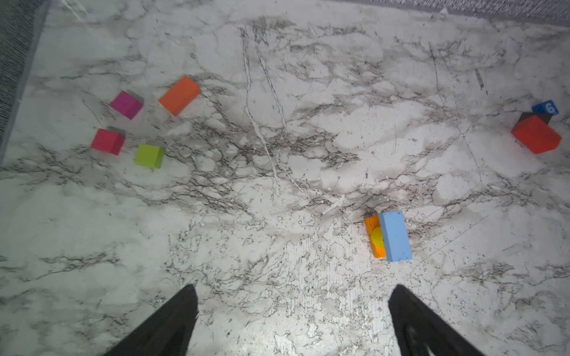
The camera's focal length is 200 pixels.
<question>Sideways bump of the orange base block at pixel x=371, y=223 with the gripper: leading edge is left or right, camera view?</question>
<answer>right</answer>
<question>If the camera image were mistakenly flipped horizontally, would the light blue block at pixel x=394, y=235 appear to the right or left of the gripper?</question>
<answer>left</answer>
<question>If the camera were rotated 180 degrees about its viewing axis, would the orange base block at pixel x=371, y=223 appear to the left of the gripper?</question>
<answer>yes</answer>
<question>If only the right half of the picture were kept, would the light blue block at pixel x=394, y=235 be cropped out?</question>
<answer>no</answer>
